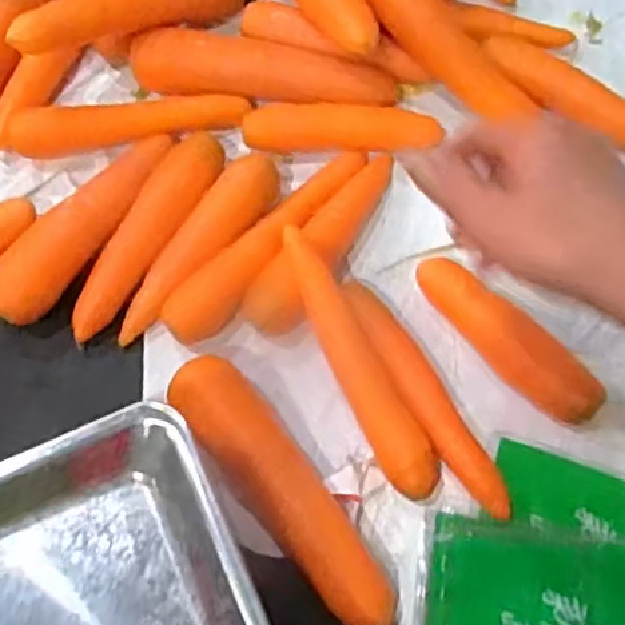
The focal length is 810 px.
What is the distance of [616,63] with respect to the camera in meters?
0.557

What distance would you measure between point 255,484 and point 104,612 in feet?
0.375

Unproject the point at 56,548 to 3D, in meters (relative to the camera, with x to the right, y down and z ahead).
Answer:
(-0.113, 0.104, 0.359)

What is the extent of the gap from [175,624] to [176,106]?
317 mm

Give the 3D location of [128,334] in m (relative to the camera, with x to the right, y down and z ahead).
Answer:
(-0.112, 0.013, 0.488)

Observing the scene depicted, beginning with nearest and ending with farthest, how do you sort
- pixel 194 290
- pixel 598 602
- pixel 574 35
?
pixel 598 602
pixel 194 290
pixel 574 35

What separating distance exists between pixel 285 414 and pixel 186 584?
144 millimetres

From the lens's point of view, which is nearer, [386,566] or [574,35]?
[386,566]

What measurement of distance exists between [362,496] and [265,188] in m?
0.191

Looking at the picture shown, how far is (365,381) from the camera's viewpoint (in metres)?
0.458

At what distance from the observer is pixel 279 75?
20.70 inches

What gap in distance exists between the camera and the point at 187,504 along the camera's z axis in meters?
0.366

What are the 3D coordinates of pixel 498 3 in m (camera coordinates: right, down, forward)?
(0.130, -0.217, 0.567)

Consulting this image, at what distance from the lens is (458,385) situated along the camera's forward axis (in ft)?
1.602

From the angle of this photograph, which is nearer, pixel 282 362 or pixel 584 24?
pixel 282 362

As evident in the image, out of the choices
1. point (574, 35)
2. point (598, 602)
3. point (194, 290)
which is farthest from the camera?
point (574, 35)

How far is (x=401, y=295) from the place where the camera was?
0.506 meters

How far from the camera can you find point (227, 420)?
445 mm

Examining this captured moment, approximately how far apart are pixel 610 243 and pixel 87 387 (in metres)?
0.310

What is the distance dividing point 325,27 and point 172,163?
12.7 centimetres

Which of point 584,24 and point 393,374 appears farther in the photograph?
point 584,24

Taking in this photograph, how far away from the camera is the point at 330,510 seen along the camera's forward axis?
44.7cm

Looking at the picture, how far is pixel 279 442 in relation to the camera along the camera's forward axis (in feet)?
1.482
